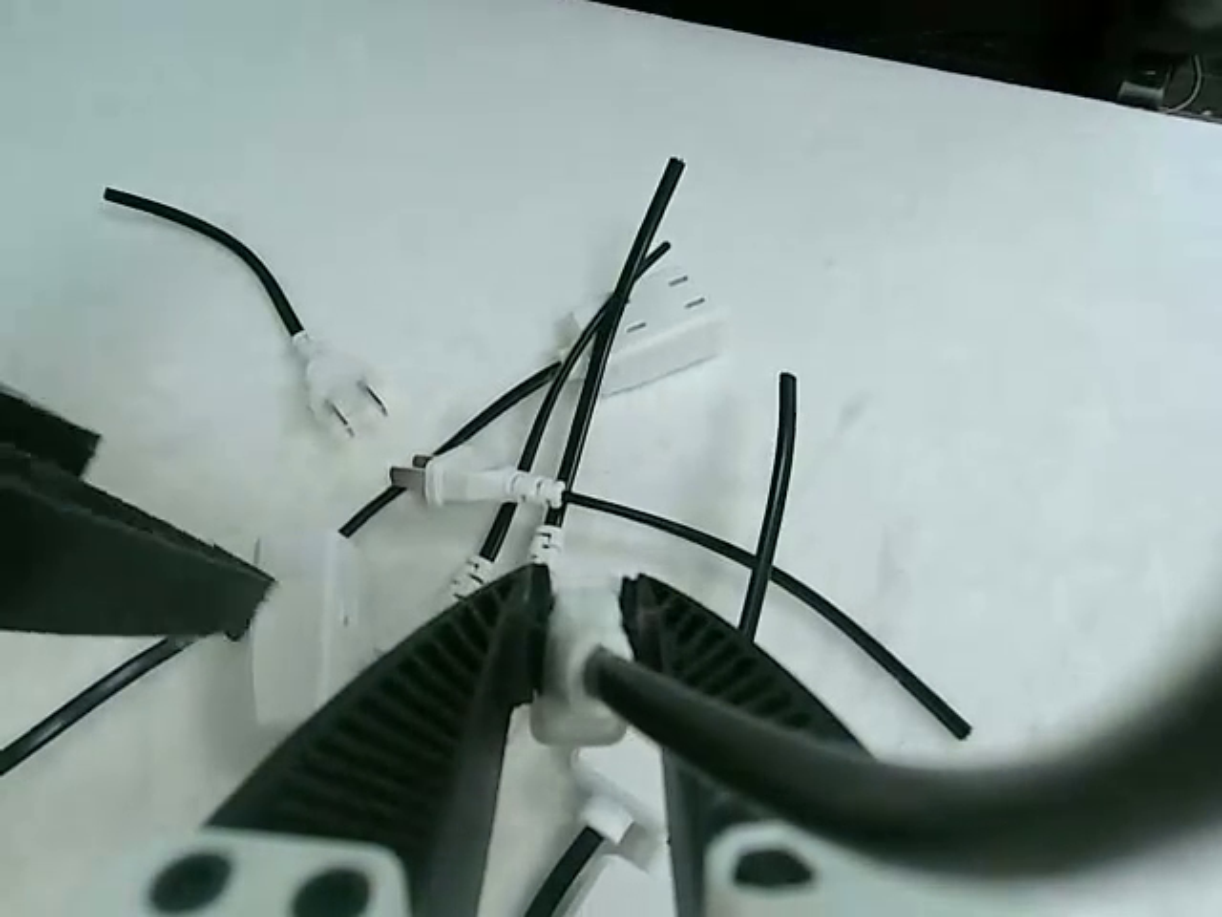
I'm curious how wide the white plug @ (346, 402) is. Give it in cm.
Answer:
1.9 cm
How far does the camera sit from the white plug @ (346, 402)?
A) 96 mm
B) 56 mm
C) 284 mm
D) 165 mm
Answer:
C
